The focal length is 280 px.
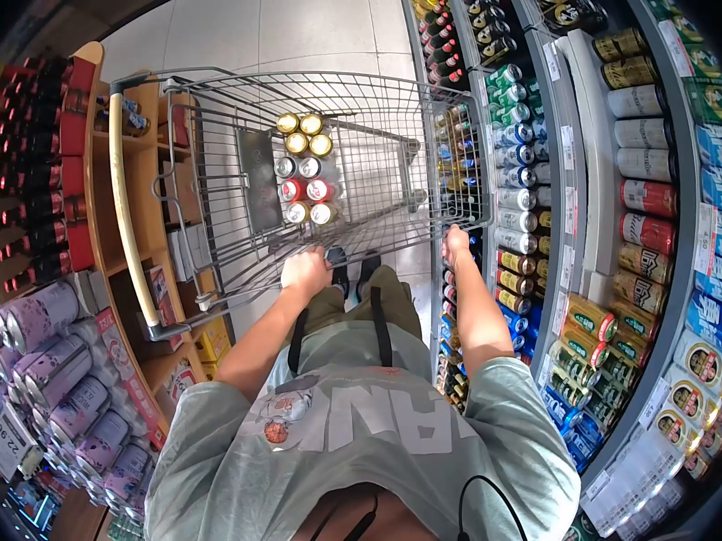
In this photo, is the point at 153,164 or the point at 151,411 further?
the point at 153,164

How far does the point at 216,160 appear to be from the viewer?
116.8 cm

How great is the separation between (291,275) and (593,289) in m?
0.700

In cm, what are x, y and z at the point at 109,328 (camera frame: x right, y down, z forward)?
(-67.6, 14.8, 49.8)

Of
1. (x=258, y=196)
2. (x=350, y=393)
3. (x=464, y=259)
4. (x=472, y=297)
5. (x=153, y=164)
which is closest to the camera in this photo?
(x=350, y=393)

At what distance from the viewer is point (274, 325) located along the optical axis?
1.475ft

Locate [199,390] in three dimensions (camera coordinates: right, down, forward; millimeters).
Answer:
(-224, 165, 309)

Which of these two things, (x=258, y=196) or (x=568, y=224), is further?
(x=258, y=196)

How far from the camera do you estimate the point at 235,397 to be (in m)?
0.318

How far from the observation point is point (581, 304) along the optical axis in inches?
19.39

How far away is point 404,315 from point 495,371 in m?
0.373

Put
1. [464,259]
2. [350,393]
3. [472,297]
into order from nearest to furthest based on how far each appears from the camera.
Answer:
[350,393] < [472,297] < [464,259]

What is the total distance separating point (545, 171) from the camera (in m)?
0.648

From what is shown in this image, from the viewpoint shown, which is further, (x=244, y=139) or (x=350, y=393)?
(x=244, y=139)

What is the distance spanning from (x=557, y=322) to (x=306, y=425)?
2.074 ft

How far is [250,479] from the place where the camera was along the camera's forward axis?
177 mm

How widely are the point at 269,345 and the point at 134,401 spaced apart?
58.1cm

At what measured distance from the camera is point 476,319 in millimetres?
429

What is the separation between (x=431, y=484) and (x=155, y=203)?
1.095 meters

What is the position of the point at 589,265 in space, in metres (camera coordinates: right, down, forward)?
(0.567, -0.018, 0.512)

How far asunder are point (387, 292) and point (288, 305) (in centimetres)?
32.4

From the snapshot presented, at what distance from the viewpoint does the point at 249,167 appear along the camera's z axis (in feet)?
1.937

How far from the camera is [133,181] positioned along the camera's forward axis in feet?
2.426
